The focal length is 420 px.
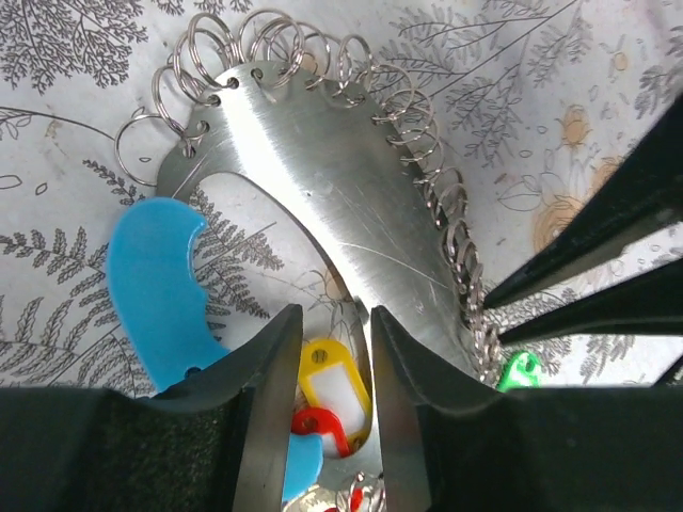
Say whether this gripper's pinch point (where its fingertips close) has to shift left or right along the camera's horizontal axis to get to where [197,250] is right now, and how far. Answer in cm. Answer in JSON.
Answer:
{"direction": "left", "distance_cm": 4.6}

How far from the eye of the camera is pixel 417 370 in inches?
3.48

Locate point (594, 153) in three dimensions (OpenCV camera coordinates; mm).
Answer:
(126, -54, 206)

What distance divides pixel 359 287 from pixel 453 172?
0.064 meters

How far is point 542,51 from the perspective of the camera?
7.52 inches

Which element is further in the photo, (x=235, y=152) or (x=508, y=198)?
(x=508, y=198)

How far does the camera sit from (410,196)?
0.550 ft

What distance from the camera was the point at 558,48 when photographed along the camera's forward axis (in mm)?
194

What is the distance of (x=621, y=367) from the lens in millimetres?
221

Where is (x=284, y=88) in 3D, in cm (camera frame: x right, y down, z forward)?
(-2.2, -6.3, 15.0)

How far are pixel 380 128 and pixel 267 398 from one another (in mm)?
117

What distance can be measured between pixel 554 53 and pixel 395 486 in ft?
0.659

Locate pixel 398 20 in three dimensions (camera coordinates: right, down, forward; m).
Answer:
(0.022, -0.096, 0.164)

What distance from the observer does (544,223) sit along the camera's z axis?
0.646 feet

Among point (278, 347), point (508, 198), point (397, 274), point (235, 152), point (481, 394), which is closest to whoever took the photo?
point (481, 394)

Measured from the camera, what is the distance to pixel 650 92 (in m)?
0.218

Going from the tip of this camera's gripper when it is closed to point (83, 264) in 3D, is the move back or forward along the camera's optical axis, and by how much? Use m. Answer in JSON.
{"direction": "back", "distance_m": 0.019}

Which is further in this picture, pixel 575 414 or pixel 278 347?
pixel 278 347

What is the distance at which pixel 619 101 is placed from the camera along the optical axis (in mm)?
211

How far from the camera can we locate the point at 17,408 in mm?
33

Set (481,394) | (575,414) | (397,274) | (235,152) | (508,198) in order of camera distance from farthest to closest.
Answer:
(508,198) > (397,274) > (235,152) > (481,394) > (575,414)

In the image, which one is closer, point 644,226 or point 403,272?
point 644,226

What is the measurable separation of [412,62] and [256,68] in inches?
2.51

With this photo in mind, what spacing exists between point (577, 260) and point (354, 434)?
10.4 cm

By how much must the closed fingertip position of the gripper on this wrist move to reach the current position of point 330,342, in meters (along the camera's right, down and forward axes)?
(-0.001, 0.012, 0.009)

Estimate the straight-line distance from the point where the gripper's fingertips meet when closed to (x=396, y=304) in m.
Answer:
0.031

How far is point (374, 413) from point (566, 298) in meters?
0.113
